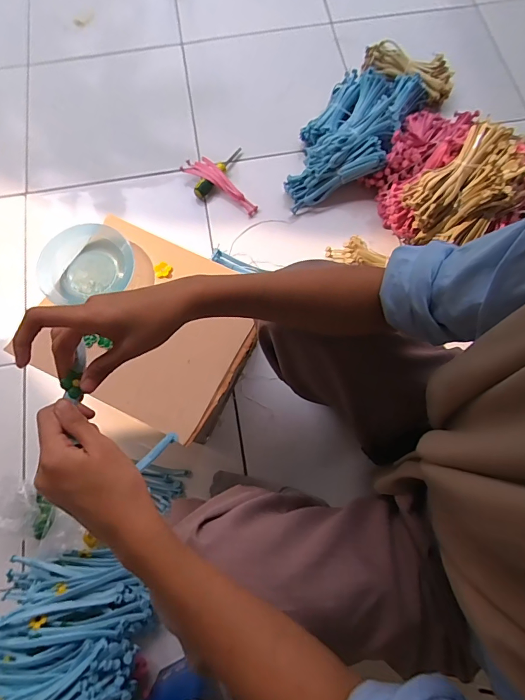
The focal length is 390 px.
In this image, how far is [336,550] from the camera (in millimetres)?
368

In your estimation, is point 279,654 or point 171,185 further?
point 171,185

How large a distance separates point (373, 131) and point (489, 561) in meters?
0.79

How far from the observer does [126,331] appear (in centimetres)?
30.1

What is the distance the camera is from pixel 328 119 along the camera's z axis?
826mm

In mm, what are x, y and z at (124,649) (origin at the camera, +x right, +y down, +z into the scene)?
(-197, 425, 556)

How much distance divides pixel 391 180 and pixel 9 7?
43.57 inches

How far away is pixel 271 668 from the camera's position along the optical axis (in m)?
0.26

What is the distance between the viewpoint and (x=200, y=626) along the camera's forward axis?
26.5 centimetres

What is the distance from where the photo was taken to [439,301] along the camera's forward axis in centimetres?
31.8

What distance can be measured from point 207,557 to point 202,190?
2.406 feet

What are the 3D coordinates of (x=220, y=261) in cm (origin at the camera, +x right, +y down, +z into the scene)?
(-8.6, -18.1, 79.4)

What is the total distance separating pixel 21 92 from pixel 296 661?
4.369 feet

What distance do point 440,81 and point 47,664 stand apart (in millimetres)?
1266

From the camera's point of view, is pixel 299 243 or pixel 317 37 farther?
pixel 317 37

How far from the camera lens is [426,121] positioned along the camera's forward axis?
0.82 meters

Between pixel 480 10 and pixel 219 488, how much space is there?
1.26m

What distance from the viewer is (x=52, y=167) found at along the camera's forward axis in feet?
5.62

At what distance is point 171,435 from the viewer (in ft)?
1.55

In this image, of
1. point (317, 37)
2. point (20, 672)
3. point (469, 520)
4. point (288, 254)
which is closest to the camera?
point (469, 520)

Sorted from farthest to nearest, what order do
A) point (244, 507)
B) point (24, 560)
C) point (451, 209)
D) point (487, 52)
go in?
point (487, 52)
point (451, 209)
point (24, 560)
point (244, 507)

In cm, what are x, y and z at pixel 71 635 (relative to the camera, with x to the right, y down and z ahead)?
(-27.0, 40.2, 55.2)

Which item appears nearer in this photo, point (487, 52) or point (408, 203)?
point (408, 203)
